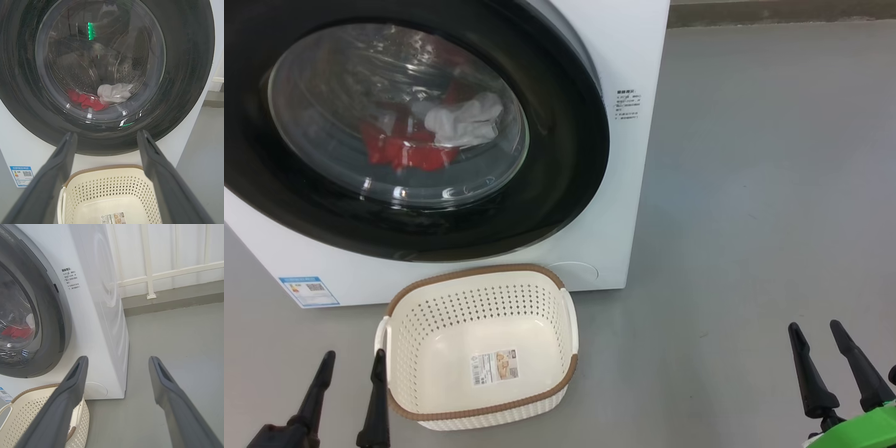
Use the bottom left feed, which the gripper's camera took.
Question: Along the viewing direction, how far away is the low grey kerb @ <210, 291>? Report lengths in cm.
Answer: About 95.6cm

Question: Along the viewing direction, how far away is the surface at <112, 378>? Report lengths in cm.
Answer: About 48.3cm

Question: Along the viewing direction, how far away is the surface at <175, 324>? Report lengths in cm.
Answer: About 87.1cm

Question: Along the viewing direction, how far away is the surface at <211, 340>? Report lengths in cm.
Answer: About 70.1cm

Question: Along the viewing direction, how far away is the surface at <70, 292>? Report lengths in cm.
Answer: About 34.0cm

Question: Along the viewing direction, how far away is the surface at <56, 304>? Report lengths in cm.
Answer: About 31.6cm

